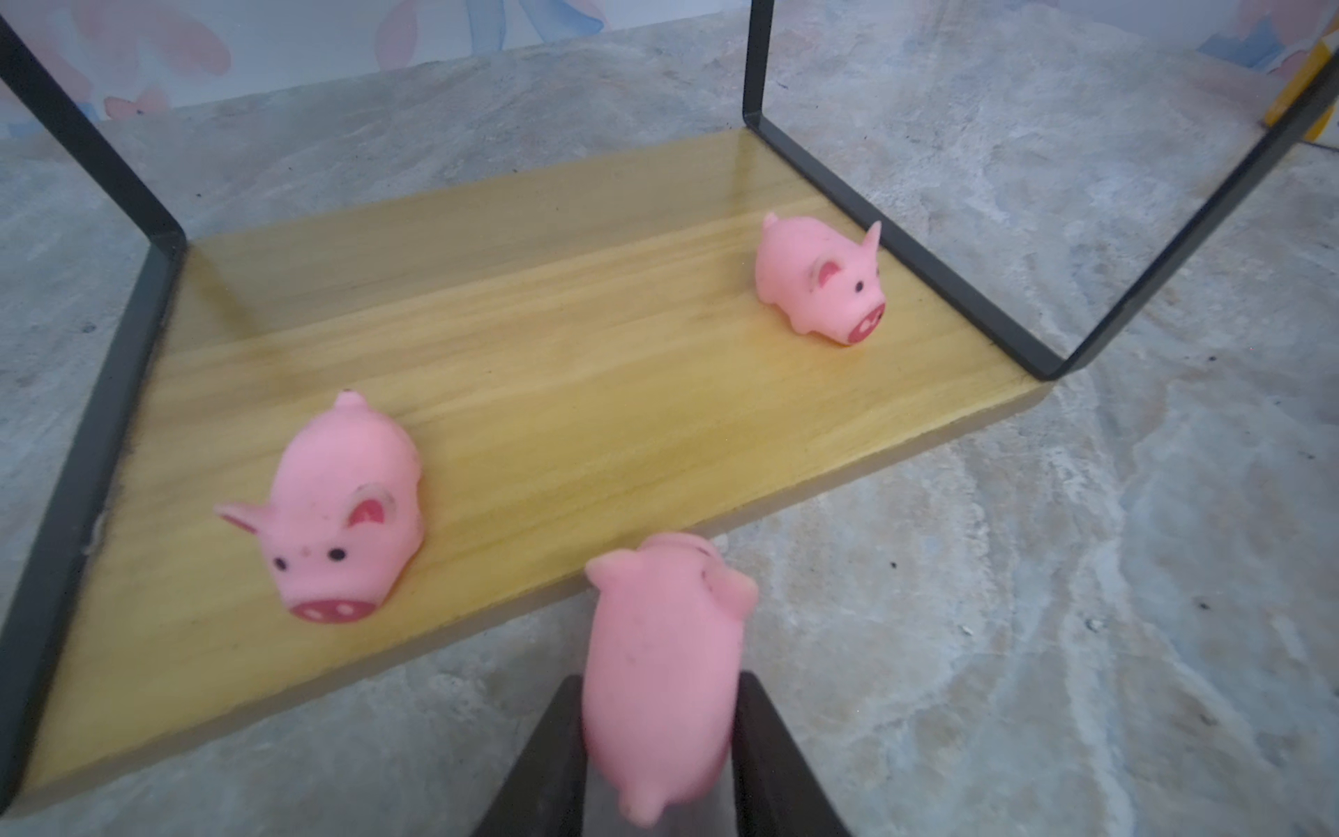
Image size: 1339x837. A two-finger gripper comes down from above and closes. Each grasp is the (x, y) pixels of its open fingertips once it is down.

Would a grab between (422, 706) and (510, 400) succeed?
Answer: No

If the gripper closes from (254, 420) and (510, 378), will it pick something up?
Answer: No

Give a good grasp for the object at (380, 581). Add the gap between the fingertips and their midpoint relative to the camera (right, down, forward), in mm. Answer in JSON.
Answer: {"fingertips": [[278, 668], [422, 408]], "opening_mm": 67, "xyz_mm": [-76, 21, 120]}

